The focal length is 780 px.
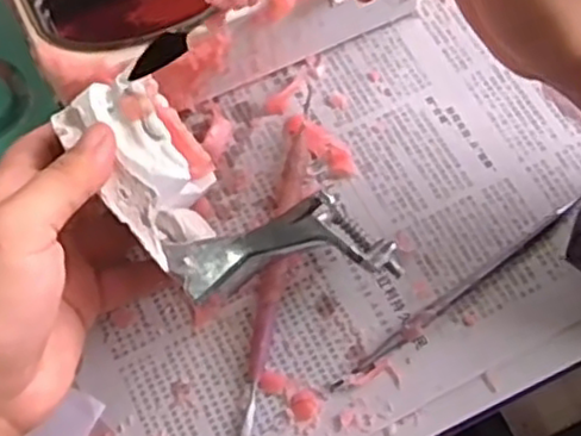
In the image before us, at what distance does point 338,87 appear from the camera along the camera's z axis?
394 mm

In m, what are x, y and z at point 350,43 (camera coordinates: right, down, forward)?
(0.031, -0.091, 0.405)

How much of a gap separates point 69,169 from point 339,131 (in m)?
0.15

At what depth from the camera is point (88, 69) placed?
0.34 m

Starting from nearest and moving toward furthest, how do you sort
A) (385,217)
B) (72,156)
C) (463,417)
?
(72,156), (463,417), (385,217)

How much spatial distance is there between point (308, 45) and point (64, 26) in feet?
0.38

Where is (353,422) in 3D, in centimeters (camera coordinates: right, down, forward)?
(2.6, 8.6, 32.5)

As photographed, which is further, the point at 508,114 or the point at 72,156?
the point at 508,114

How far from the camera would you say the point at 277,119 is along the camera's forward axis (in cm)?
38.6

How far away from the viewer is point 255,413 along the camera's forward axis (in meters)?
0.33

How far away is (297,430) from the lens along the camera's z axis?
0.32 m

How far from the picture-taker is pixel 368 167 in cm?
37.5

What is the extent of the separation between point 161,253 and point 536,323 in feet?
0.56

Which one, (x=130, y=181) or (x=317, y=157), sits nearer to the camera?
(x=130, y=181)

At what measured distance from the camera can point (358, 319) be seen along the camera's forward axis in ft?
1.13

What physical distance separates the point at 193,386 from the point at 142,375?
0.075ft

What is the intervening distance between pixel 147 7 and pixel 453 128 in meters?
0.16

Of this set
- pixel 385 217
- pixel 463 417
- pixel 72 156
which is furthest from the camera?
pixel 385 217

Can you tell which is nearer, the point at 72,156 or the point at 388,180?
the point at 72,156

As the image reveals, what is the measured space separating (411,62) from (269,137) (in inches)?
3.37

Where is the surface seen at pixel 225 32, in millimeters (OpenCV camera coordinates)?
(-29, -83, 350)

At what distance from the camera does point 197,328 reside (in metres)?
0.34

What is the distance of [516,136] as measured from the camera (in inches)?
15.05
